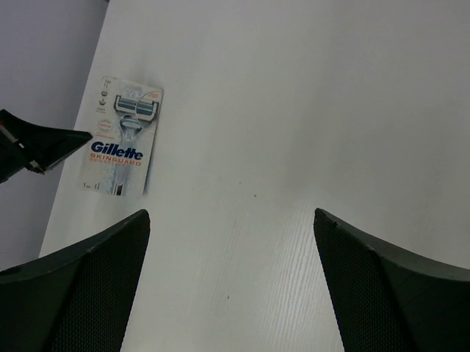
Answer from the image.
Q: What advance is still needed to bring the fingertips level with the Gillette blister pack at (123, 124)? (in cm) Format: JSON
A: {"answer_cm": 31.1}
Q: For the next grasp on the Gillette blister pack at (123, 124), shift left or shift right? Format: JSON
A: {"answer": "left"}
